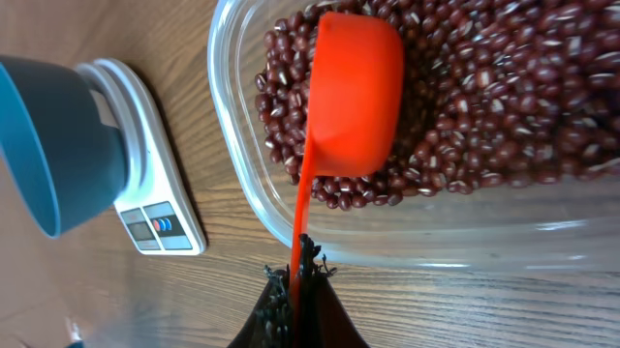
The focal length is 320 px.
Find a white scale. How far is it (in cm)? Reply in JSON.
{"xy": [153, 206], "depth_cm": 32.7}
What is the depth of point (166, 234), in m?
0.34
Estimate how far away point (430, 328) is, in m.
0.19
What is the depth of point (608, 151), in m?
0.09
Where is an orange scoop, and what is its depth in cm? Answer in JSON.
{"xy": [358, 66], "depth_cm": 10.0}
